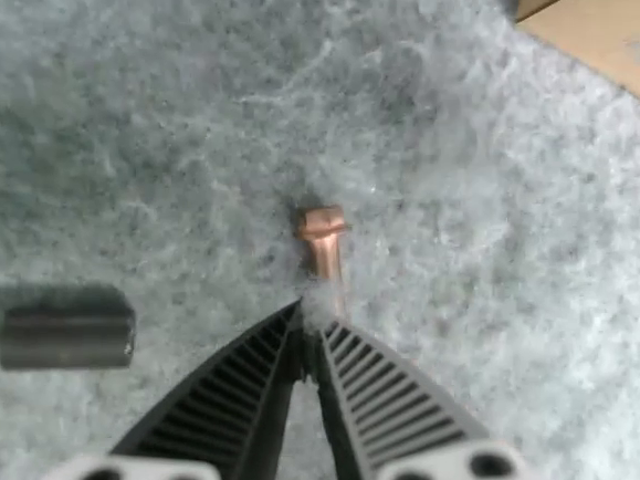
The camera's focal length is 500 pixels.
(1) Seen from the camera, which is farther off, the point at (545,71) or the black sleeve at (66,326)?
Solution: the point at (545,71)
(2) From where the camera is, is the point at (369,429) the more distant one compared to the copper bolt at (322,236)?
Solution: no
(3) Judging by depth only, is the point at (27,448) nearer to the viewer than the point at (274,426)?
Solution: no
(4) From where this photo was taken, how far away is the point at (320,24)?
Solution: about 178 mm
